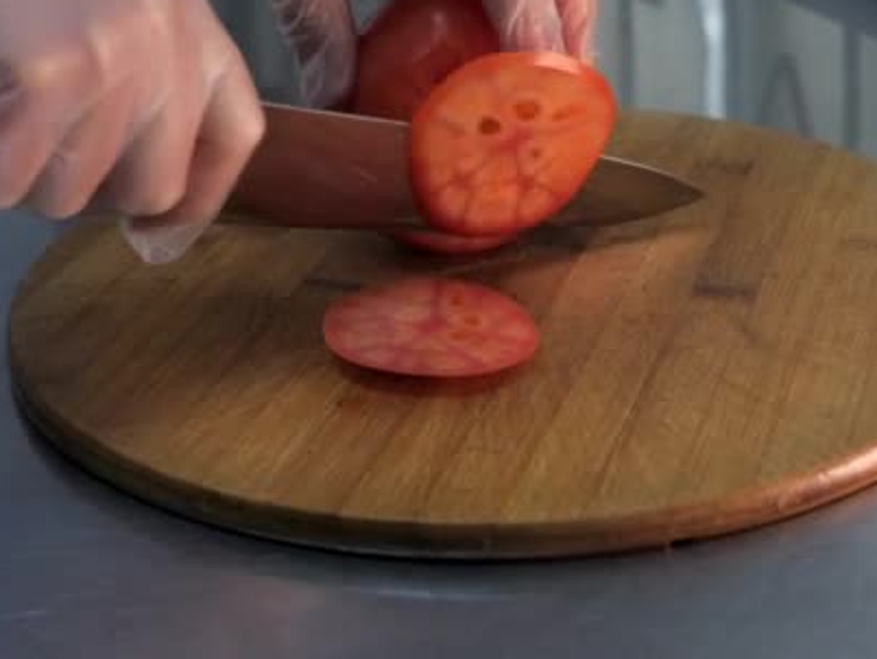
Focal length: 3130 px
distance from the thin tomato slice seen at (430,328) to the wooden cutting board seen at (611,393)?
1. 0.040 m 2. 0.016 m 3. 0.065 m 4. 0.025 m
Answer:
3
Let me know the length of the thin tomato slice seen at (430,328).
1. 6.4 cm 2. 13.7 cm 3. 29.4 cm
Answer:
1
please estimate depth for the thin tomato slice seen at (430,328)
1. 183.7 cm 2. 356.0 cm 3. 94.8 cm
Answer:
3
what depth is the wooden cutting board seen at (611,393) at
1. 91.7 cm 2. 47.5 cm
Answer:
1
